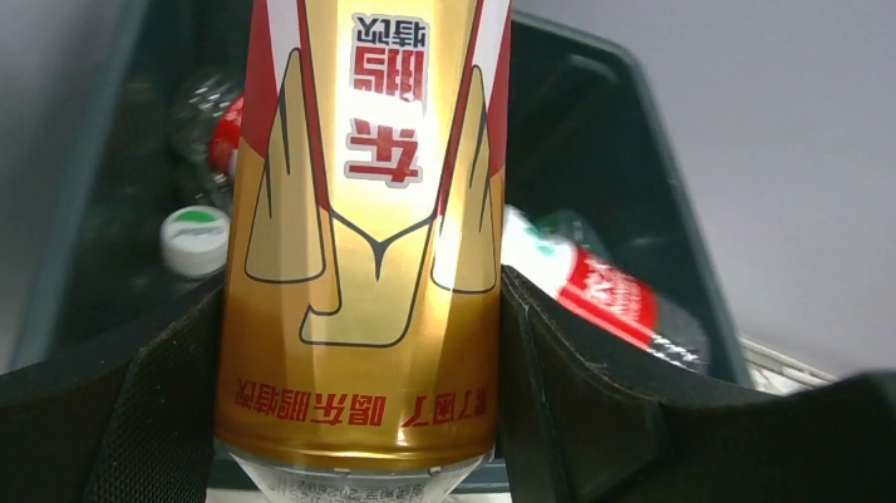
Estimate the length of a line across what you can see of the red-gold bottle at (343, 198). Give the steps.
Physical size ≈ 5.9 cm
Opposite edges: (235, 195), (502, 204)
Size in pixels = sqrt((502 - 235)^2 + (204 - 195)^2) = 267 px
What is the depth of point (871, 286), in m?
0.617
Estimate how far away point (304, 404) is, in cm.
10.6
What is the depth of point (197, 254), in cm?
25.5
